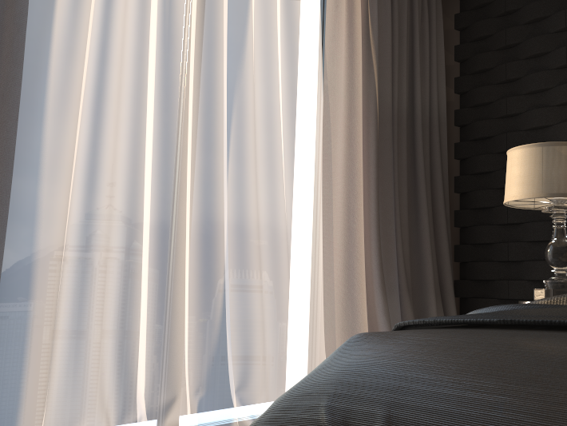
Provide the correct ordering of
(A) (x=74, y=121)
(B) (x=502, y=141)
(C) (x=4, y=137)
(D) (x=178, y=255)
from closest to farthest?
1. (C) (x=4, y=137)
2. (A) (x=74, y=121)
3. (D) (x=178, y=255)
4. (B) (x=502, y=141)

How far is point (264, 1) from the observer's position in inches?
130

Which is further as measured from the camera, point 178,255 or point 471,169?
point 471,169

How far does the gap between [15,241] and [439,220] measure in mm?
2259

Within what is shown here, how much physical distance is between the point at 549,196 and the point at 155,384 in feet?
5.54

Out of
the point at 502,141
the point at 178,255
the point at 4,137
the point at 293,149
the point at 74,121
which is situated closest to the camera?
the point at 4,137

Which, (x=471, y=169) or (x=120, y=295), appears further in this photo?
(x=471, y=169)

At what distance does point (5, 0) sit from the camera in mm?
2438

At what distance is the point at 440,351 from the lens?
1204mm

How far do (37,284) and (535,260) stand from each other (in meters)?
2.28

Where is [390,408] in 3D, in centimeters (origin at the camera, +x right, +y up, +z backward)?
(17, -32, -114)

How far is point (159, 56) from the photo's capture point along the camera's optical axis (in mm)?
2957

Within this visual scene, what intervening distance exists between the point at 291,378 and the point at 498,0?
2.34m

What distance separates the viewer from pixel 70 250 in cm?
269

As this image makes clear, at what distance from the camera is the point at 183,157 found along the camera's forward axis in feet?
9.50

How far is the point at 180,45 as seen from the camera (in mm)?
2921

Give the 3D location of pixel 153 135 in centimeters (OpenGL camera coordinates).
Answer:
(-51, 31, -293)

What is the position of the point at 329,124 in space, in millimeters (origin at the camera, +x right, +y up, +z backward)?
(228, 442, -3500)

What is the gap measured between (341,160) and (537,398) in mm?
2665

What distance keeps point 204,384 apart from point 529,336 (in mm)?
2052

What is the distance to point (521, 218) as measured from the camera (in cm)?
357

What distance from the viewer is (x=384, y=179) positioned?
146 inches

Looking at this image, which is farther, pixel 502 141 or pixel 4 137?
pixel 502 141
